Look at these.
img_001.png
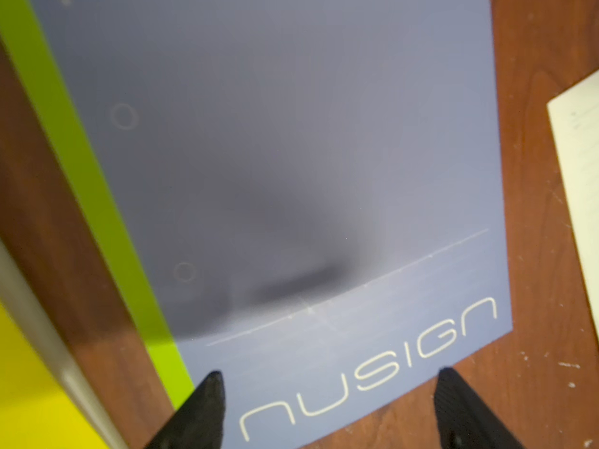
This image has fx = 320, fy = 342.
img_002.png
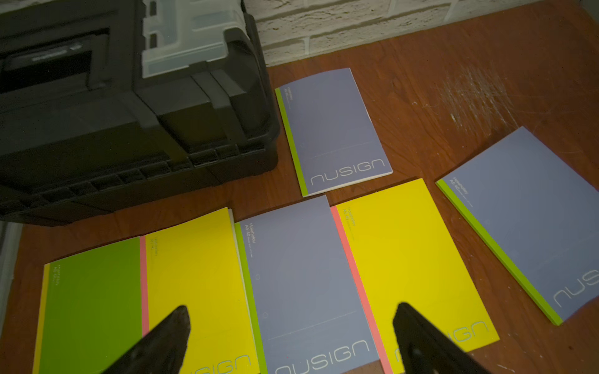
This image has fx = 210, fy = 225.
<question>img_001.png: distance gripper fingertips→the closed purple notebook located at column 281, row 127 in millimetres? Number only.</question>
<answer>76</answer>
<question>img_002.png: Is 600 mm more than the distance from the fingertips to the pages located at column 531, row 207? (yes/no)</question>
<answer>yes</answer>
